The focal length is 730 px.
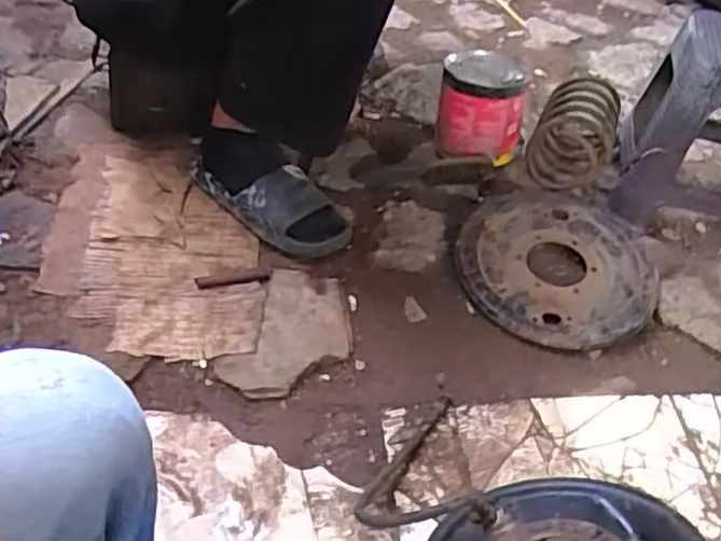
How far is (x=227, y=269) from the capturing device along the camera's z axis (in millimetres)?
1057

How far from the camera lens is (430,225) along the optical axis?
1183 millimetres

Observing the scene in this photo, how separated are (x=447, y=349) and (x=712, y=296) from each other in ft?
1.373

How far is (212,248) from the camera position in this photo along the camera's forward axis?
3.520 ft

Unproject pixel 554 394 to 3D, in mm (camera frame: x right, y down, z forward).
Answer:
(259, 166, 974)

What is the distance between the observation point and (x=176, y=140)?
121.8 cm

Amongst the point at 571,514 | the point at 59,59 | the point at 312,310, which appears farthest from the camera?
the point at 59,59

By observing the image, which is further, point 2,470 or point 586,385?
point 586,385

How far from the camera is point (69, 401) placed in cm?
36.1

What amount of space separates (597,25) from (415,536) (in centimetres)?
139.2

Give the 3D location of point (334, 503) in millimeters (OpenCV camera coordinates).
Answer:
(-29, 266, 833)

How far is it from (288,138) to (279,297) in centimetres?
22.3

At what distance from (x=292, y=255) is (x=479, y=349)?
1.005 ft

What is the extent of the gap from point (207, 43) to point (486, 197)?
51.9cm

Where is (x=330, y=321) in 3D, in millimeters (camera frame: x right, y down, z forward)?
(-42, 71, 1007)

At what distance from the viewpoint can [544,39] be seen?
1.724 meters

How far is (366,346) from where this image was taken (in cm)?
100.5

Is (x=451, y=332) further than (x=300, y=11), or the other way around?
(x=451, y=332)

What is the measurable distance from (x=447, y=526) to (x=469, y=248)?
0.446m

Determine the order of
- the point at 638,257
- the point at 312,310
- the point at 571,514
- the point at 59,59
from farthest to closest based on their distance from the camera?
1. the point at 59,59
2. the point at 638,257
3. the point at 312,310
4. the point at 571,514

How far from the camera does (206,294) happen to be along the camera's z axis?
100.5 cm

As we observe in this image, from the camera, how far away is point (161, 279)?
101.2cm

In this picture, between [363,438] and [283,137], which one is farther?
[283,137]
